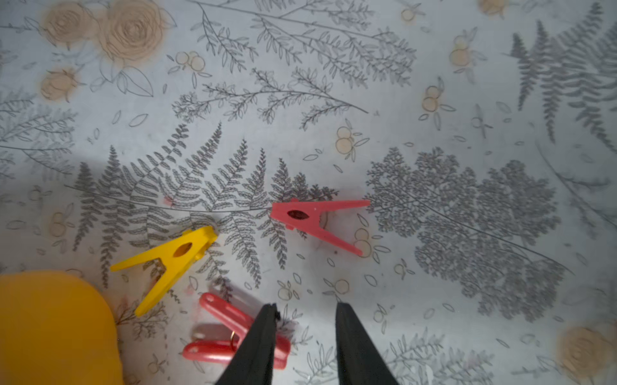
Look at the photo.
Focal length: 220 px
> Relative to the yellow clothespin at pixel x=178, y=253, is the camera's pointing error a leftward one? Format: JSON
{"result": "no"}
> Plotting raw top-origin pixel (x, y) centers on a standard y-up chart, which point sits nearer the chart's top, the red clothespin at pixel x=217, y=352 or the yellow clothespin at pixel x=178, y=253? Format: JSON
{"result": "the red clothespin"}
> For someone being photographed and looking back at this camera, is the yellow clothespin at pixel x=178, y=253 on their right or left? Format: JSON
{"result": "right"}
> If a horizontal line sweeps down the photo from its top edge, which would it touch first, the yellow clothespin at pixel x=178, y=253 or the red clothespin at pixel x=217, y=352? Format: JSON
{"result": "the yellow clothespin"}
